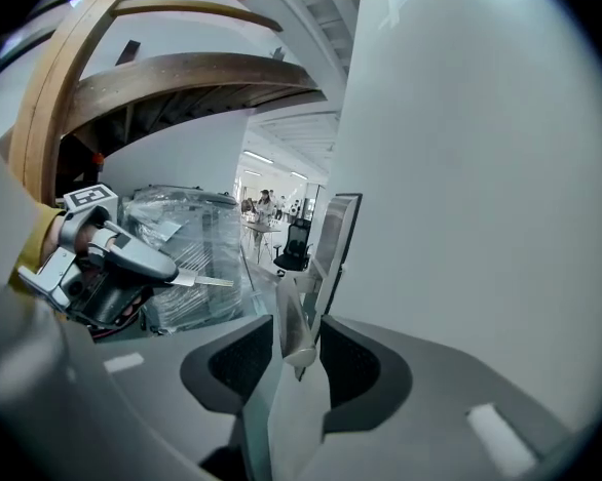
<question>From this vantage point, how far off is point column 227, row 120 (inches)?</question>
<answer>Approx. 69 in.</answer>
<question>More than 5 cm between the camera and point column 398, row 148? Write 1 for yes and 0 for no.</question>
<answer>1</answer>
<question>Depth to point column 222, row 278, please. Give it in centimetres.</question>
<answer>Approx. 96 cm.</answer>
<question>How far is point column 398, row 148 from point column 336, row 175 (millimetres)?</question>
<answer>Approx. 141 mm.</answer>
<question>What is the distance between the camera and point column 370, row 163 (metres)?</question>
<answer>Approx. 0.16 m.</answer>
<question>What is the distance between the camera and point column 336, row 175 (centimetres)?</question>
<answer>Approx. 25 cm.</answer>
